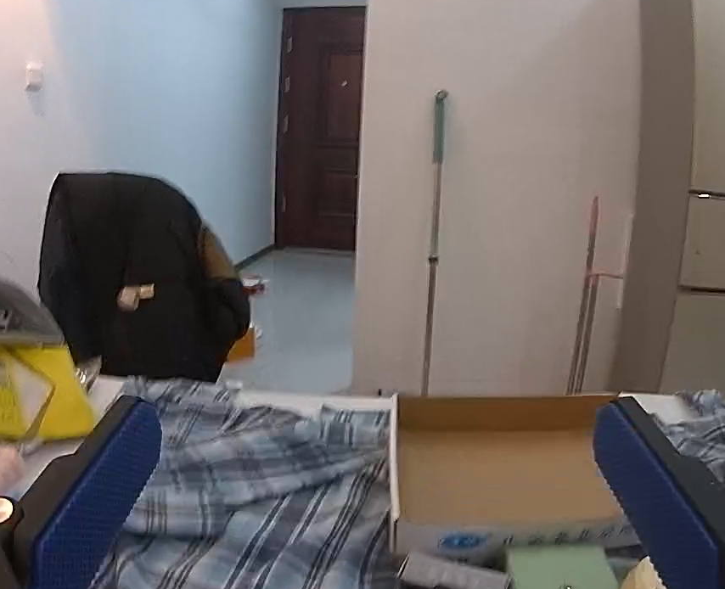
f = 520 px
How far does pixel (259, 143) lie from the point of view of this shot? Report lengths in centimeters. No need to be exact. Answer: 409 centimeters.
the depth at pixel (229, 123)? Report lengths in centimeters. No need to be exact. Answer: It's 349 centimeters away.
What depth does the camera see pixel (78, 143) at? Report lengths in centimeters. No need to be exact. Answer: Roughly 197 centimeters.
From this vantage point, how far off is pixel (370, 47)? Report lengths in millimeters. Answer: It's roughly 1613 millimeters from the lens.
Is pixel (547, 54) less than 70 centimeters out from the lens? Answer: Nope
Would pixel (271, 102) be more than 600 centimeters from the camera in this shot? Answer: Nope
